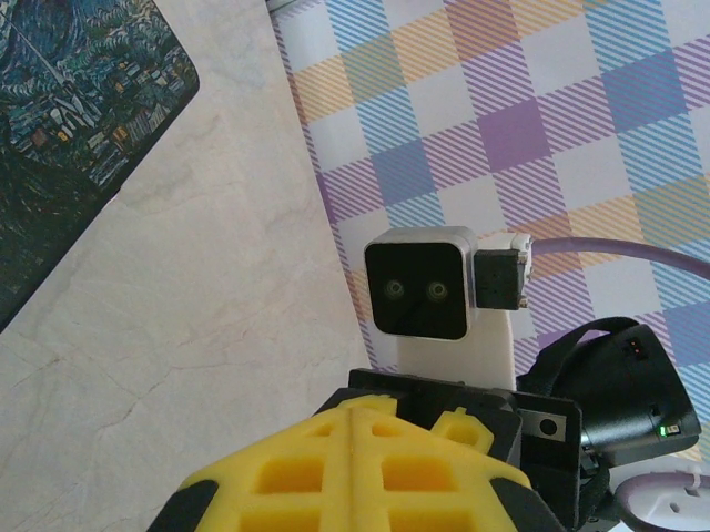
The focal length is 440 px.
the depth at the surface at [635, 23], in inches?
roughly 23 inches
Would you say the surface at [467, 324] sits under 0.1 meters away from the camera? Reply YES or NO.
NO
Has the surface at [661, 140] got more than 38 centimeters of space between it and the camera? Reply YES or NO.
YES
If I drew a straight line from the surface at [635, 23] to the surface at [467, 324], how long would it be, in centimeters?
roughly 66 centimeters
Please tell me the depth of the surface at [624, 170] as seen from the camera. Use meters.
roughly 0.62 meters
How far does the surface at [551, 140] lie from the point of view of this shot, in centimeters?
roughly 64 centimeters
